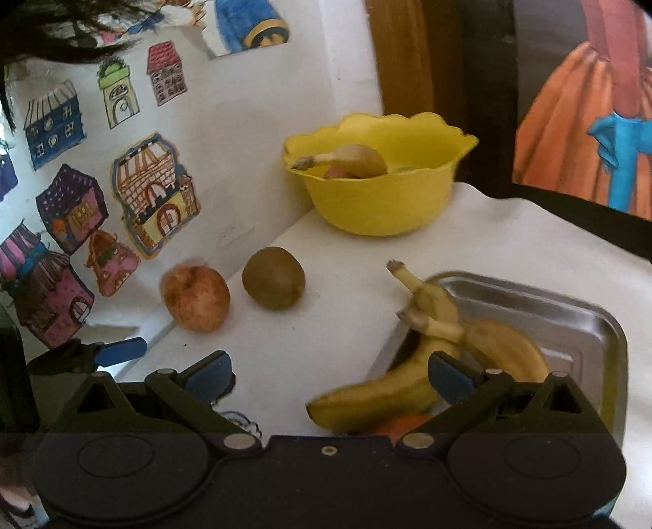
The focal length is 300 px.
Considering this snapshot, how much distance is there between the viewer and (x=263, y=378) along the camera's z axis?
0.789ft

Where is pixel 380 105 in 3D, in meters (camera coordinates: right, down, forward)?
(0.074, -0.261, 0.394)

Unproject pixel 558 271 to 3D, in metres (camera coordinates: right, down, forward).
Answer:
(0.244, -0.010, 0.258)

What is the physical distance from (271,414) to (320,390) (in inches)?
1.69

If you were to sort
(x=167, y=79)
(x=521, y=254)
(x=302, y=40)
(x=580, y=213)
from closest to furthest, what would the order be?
(x=167, y=79)
(x=521, y=254)
(x=302, y=40)
(x=580, y=213)

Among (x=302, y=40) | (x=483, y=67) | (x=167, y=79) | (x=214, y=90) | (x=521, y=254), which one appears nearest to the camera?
(x=167, y=79)

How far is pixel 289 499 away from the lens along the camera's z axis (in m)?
0.041

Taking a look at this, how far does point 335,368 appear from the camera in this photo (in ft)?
0.777

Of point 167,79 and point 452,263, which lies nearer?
point 167,79

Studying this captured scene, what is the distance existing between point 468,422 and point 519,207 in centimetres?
37.9

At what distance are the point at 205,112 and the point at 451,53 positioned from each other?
0.395 metres

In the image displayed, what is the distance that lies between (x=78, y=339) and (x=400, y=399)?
259 mm

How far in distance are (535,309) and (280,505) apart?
26.3 centimetres

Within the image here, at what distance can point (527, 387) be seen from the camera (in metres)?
0.073

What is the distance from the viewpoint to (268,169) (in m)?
0.353

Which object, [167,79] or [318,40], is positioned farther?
[318,40]

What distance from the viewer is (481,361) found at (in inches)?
6.82

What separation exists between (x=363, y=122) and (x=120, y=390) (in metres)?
0.425

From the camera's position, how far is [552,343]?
0.202 meters

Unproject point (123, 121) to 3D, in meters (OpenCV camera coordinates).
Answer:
(-0.182, -0.140, 0.194)

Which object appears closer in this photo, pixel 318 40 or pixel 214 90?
pixel 214 90

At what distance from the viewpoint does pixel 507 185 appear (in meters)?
0.572

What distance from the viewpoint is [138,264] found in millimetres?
247
